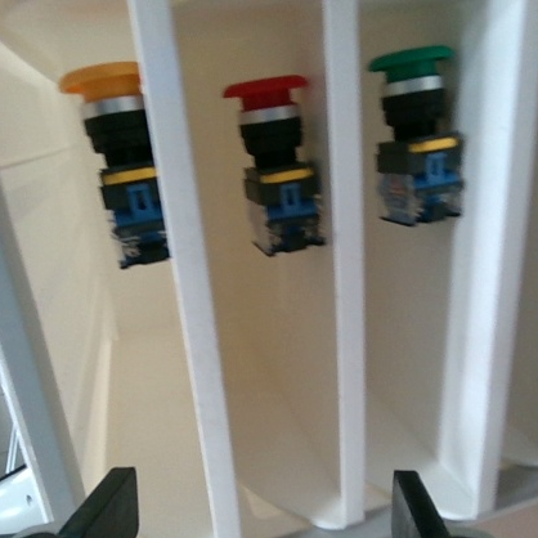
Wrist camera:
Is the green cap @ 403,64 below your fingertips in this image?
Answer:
No.
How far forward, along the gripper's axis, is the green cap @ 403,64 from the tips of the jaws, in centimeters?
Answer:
7.0 cm.
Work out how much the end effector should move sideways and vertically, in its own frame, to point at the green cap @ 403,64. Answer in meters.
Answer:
0.058 m to the right / 0.167 m up.
